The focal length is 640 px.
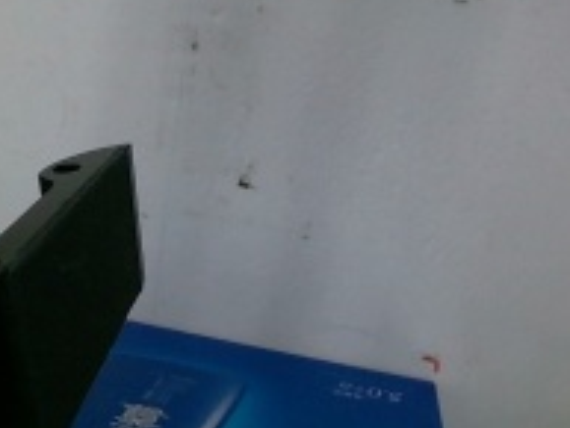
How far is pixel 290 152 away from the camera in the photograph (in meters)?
0.33

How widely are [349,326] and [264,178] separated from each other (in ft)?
0.29

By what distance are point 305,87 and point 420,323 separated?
0.14 metres

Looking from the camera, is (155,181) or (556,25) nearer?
(556,25)

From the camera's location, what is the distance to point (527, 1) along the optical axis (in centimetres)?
30.2

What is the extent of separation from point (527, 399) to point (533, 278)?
63mm

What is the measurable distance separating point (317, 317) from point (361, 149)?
0.298ft

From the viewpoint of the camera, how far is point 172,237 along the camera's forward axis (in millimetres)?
344

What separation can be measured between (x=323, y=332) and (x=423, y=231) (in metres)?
0.07

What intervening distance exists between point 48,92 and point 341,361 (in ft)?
0.69

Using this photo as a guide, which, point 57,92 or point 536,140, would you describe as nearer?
point 536,140

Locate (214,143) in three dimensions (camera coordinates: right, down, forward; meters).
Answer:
(-0.036, -0.037, 0.334)

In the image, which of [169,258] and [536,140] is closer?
[536,140]

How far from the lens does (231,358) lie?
1.073 feet

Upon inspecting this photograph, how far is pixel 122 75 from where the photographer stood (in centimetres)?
33.6

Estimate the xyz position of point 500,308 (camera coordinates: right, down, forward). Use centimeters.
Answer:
(11.0, 4.8, 32.5)

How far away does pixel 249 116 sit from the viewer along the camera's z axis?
0.33 metres

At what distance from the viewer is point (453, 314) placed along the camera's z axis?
32.9 cm

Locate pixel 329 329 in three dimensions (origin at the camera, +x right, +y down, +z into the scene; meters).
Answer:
(0.024, 0.060, 0.339)

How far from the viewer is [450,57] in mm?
311

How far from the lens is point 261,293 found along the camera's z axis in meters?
0.34
